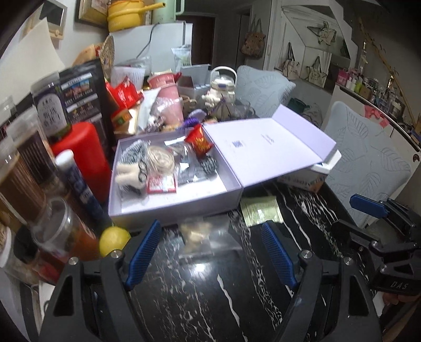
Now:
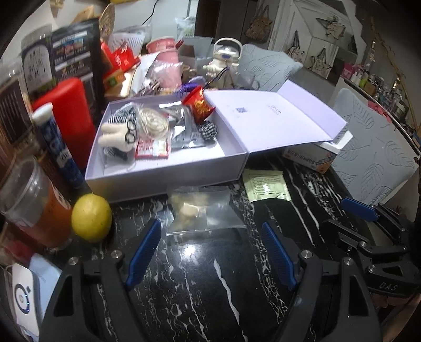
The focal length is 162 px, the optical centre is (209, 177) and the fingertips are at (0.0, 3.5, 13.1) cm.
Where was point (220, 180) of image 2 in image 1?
[221, 209]
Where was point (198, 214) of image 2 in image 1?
[203, 240]
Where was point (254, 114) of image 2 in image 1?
[249, 146]
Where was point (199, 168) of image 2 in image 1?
[202, 203]
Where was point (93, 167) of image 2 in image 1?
[113, 204]
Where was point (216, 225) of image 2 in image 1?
[218, 248]
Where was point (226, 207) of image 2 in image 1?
[225, 234]
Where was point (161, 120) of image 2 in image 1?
[167, 157]
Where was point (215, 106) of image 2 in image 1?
[214, 143]
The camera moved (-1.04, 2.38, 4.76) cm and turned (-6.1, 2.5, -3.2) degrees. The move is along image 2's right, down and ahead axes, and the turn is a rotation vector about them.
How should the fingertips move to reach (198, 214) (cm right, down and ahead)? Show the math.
In image 1: (203, 240)
Lens distortion: small
Without the rotation = (203, 240) rotated by (6.1, -2.5, 3.2) degrees = (193, 220)
Parallax in y = 220 - 214 = 6 px, too small to triangulate
Estimated depth ≈ 18.1 cm
Right of the camera = (x - centre x) · depth / focal length = (198 - 209) · 18.1 / 162 = -1.2 cm
Down from the camera = (y - centre y) · depth / focal length = (214 - 177) · 18.1 / 162 = 4.1 cm
Offset = (right, down, depth) - fingertips = (-1.2, 4.1, 18.1) - (0.0, 3.5, 13.1) = (-1.2, 0.6, 5.0) cm
Between the fingers? no
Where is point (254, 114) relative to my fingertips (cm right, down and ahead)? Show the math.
In image 1: (249, 146)
Lens distortion: too large to triangulate
Estimated depth ≈ 28.5 cm
Right of the camera ≈ 8.6 cm
Down from the camera ≈ -12.2 cm
Offset = (right, down, depth) - fingertips = (8.6, -12.2, 28.5) - (0.0, 3.5, 13.1) = (8.6, -15.7, 15.4) cm
Between the fingers? no
